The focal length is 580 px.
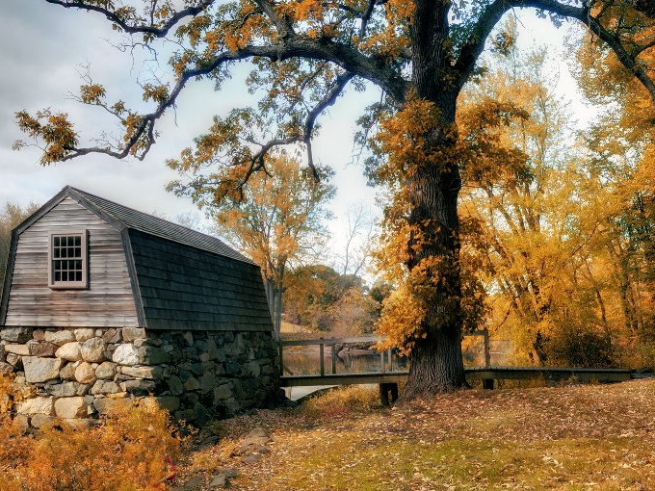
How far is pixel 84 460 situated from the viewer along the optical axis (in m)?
4.79

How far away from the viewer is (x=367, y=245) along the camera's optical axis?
3121 cm

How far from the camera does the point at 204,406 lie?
37.7 feet

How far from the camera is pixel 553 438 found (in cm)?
719

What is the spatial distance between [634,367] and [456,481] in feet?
40.1

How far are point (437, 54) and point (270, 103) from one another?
4.97 meters

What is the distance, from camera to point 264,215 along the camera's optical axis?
90.7 feet

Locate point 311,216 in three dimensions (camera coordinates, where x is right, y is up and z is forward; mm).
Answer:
(-800, 1465, 28833)

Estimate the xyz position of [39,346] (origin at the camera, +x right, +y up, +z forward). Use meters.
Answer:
(-5.29, -1.85, 10.49)

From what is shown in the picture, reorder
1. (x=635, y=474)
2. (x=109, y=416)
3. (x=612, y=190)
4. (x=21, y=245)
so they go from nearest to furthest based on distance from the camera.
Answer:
1. (x=635, y=474)
2. (x=109, y=416)
3. (x=21, y=245)
4. (x=612, y=190)

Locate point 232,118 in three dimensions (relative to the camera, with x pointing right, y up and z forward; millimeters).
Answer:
(-2274, 3032, 13792)

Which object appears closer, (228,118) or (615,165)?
(228,118)

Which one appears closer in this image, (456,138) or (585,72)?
(456,138)

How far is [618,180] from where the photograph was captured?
17648mm

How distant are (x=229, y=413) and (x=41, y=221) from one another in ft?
17.8

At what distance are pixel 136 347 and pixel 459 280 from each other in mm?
5784

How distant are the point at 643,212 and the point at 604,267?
8.73ft

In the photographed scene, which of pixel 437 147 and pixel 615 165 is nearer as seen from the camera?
pixel 437 147

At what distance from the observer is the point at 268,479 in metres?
6.61

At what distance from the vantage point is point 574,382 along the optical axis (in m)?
13.5

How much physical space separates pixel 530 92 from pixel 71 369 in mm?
15169

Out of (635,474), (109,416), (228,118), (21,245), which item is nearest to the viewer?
(635,474)

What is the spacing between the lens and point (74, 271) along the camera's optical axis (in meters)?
10.6
